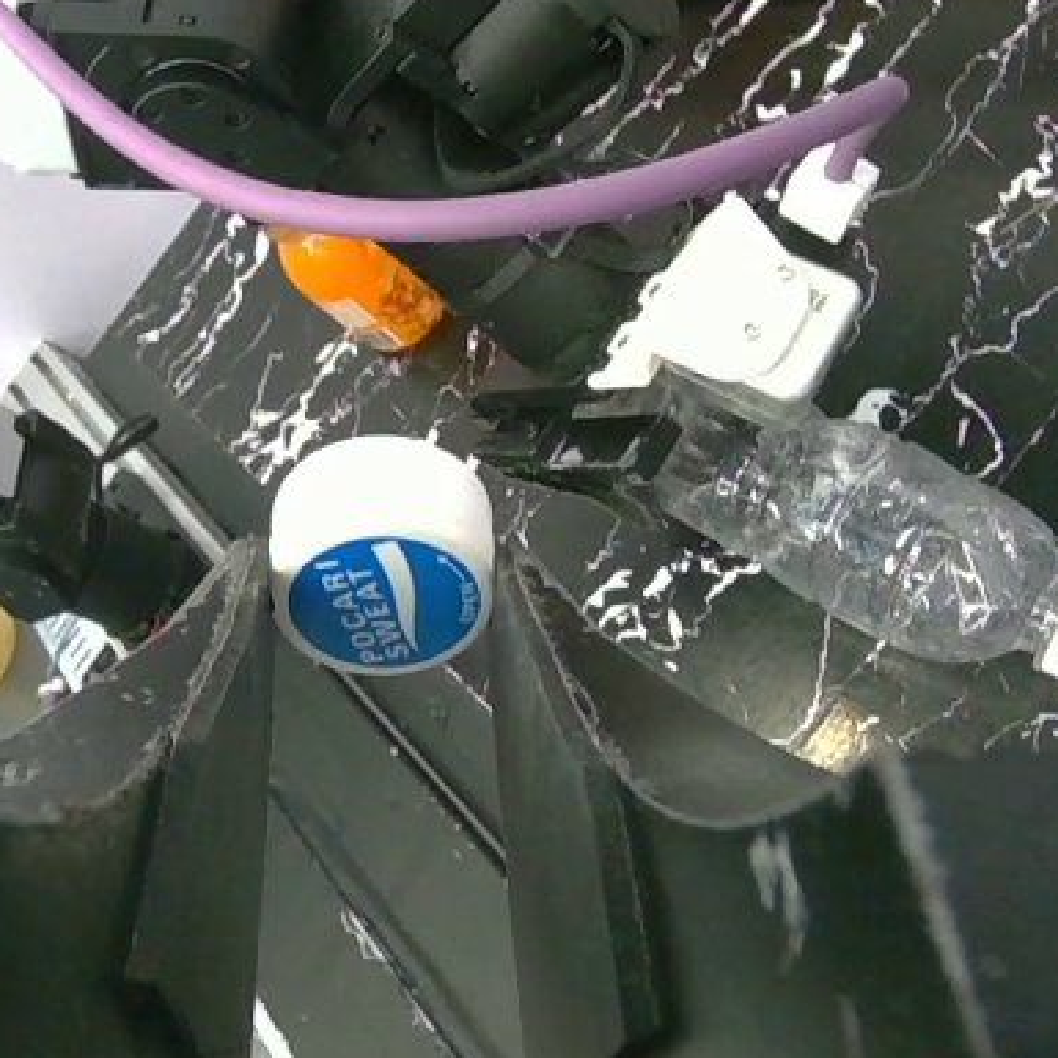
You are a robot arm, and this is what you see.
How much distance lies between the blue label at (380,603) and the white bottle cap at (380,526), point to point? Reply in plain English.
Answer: Measured point to point, the blue label at (380,603) and the white bottle cap at (380,526) are 0.012 m apart.
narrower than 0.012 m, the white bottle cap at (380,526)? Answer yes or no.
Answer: No
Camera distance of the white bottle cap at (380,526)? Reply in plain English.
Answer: The white bottle cap at (380,526) is at a depth of 0.130 m.
